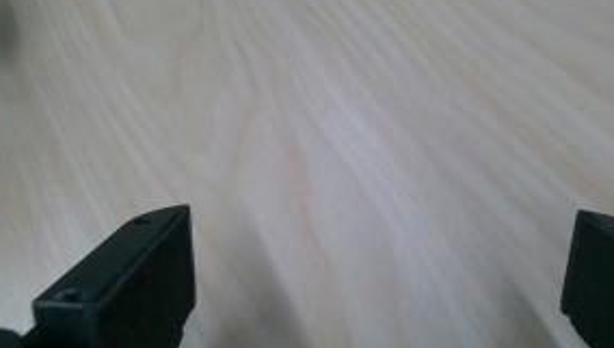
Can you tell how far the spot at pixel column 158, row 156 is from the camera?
I'd say 13.7 cm.
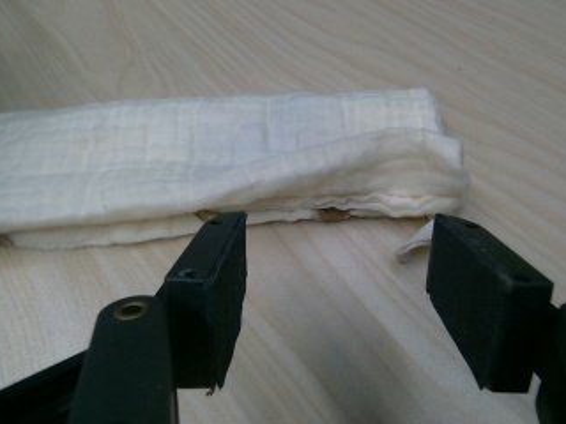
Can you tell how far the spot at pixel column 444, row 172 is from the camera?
I'd say 14.8 cm.
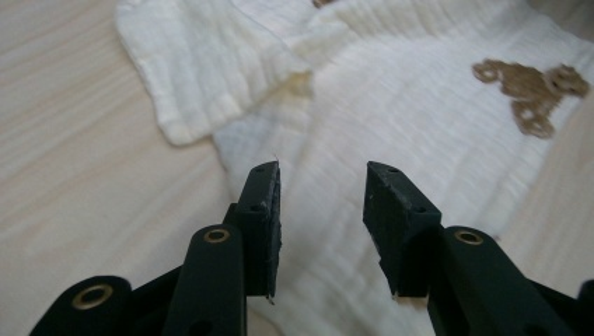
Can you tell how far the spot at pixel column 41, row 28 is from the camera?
I'd say 19.1 cm.
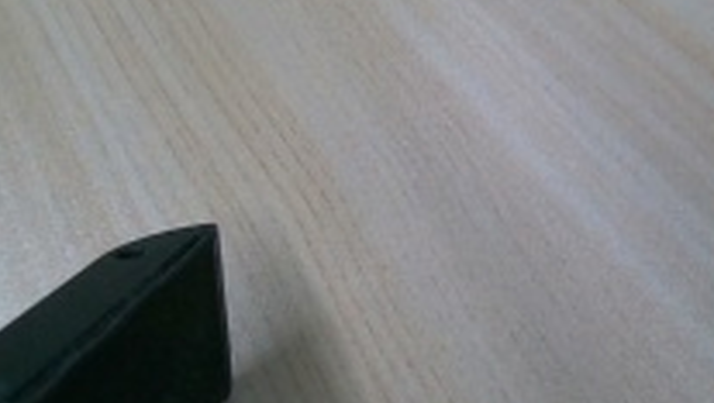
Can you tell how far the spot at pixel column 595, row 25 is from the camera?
I'd say 12.0 cm.
